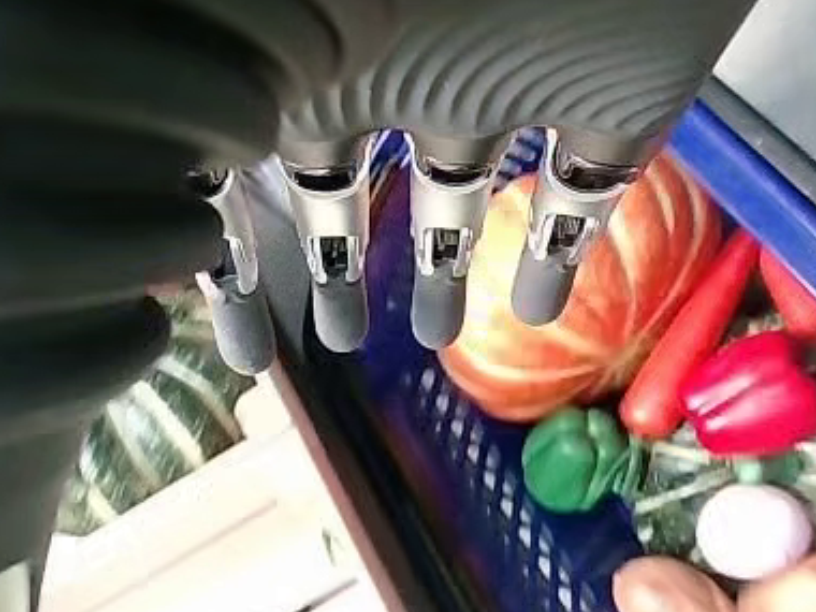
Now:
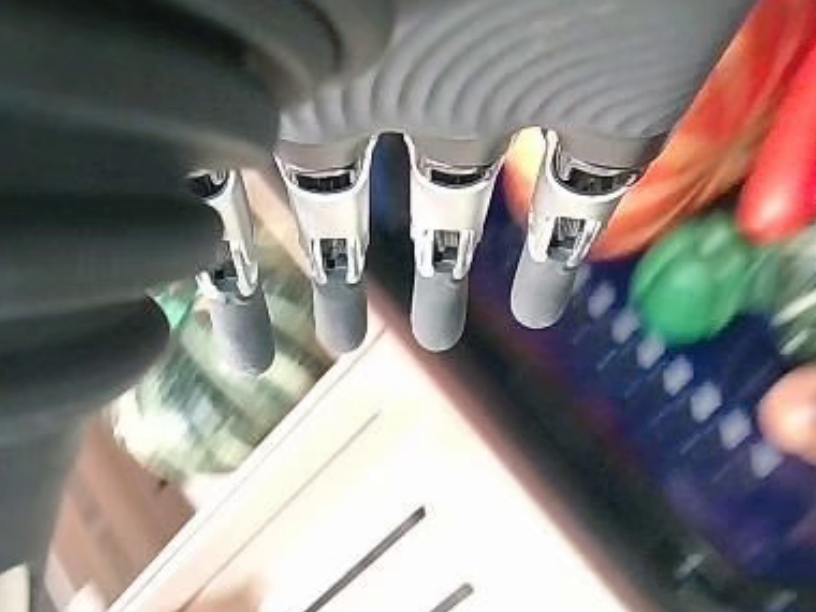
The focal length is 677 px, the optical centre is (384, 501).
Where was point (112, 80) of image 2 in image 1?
on the gripper
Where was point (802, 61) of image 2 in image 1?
[679, 302]
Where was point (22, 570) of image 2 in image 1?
on the gripper
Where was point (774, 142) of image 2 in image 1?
[651, 359]
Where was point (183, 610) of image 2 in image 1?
out of view
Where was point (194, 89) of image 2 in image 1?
on the gripper
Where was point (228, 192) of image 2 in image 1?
on the gripper
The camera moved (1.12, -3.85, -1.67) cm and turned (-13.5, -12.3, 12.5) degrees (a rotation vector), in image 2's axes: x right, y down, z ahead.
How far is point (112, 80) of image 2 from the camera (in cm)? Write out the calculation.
Match in image 1: it moves with the camera, so can't triangulate
Estimated depth: about 4.5 cm
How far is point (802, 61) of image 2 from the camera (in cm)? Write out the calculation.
Match in image 1: (679, 302)
Lens distortion: small
Without the rotation = (679, 302) rotated by (13.5, 12.3, -12.5) degrees = (840, -27)
Parallax in y = -27 - 61 = -88 px
Pixels from centre = -27 - 501 = -528 px
Depth = (focal length * move down - pixels from centre * move ahead) / parallax = (677 * (-3.85) - (-528) * (-1.67)) / (-88) = (-2606.45 - 881.76) / (-88) = -3488.21 / (-88) = 39.6 cm
